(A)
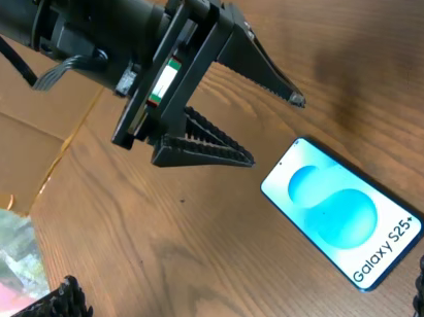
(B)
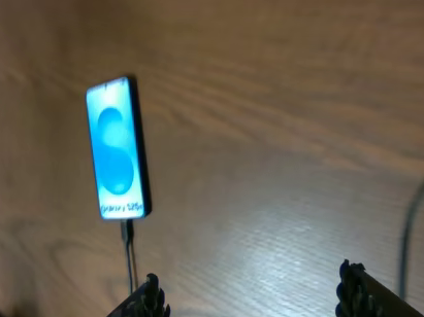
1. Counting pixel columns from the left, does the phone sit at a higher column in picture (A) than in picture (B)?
yes
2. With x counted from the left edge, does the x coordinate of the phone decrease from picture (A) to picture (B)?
yes
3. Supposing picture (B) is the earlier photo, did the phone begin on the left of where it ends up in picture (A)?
yes
